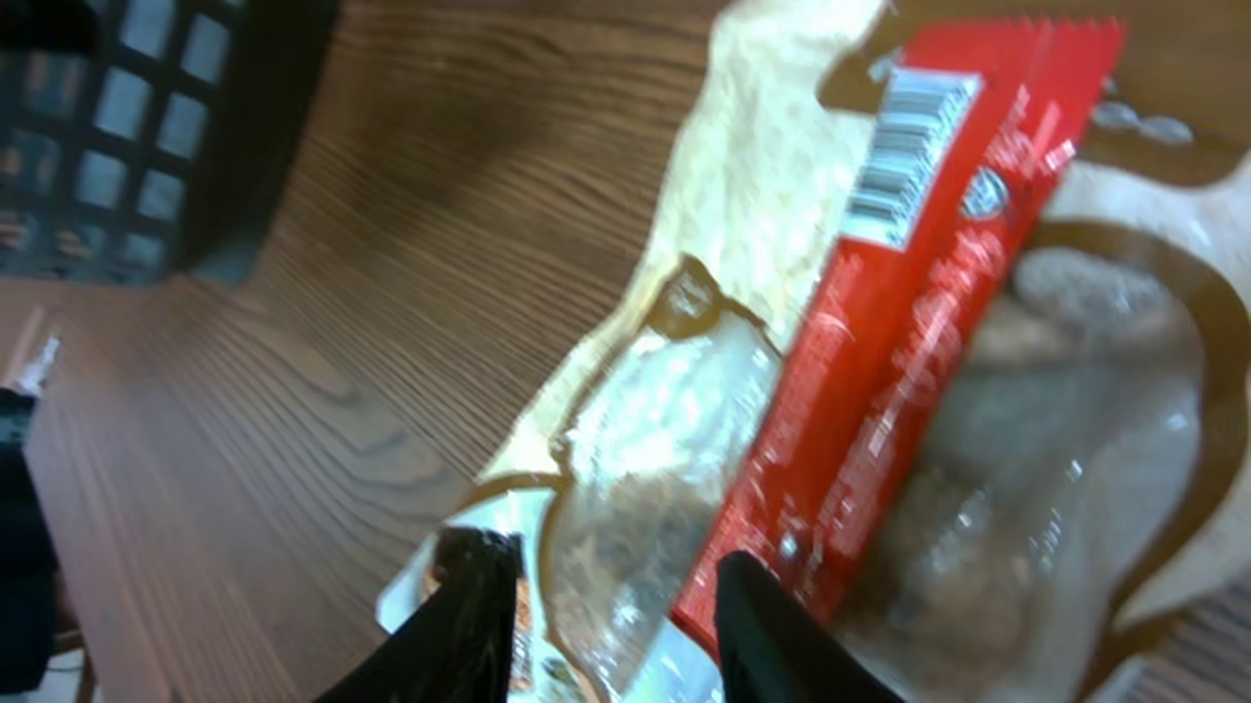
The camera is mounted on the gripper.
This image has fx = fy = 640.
Before I go further, how long is the barcode? Tell me briefly.
Answer: Looks like 3.2 centimetres.
How much distance separates the camera from the barcode? Answer in a sentence.
Answer: That's 11.0 centimetres.
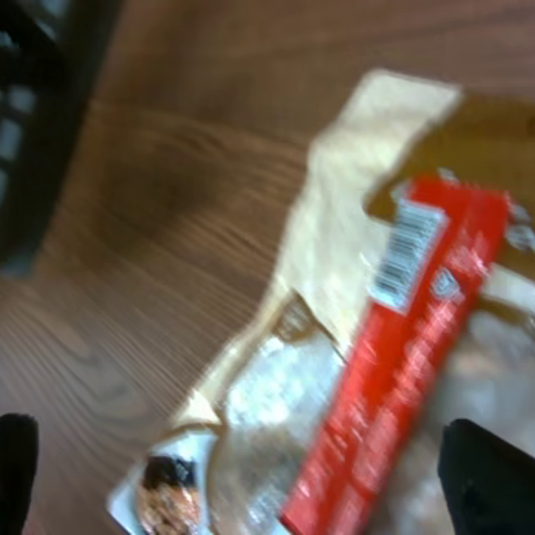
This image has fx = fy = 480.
How much distance separates the camera from the barcode? Answer in a sentence.
Answer: That's 14.8 centimetres.
